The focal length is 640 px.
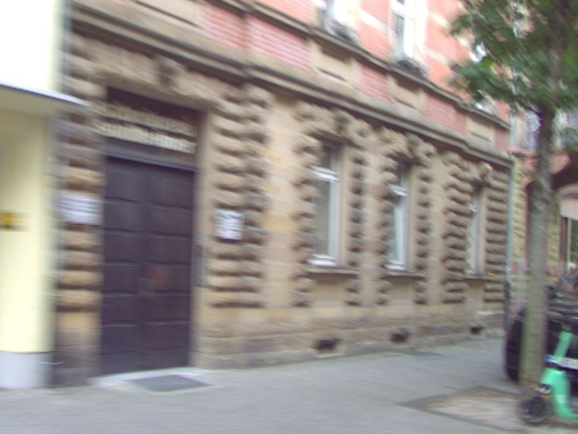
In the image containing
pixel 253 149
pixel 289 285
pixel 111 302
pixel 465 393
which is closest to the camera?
pixel 111 302

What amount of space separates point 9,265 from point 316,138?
541 centimetres

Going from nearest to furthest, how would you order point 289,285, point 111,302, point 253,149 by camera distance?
point 111,302 → point 253,149 → point 289,285

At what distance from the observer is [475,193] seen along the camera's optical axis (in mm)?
16600

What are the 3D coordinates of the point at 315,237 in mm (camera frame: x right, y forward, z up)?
(379, 10274, -306)

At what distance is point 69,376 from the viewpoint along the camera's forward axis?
265 inches

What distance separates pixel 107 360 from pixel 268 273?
2.92 meters

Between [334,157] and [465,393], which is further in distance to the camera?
[334,157]

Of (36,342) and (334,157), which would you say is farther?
(334,157)

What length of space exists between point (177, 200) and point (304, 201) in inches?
90.4

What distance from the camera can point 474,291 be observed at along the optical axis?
1568 cm

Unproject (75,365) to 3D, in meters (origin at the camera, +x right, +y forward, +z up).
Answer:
(-2.39, 6.89, -1.60)

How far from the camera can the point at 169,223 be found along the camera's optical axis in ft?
28.1

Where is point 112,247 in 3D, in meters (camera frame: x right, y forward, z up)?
(-2.17, 7.71, -0.35)

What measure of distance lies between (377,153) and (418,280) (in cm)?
268

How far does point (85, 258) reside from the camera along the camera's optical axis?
6981 mm

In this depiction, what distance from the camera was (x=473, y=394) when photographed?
344 inches

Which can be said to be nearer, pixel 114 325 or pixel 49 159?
pixel 49 159

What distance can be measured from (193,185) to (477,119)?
881 centimetres

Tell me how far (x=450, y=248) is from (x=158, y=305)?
7.67 metres

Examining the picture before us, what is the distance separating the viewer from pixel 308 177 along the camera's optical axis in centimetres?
1029

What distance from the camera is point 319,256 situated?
36.1ft

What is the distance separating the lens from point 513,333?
33.4 ft
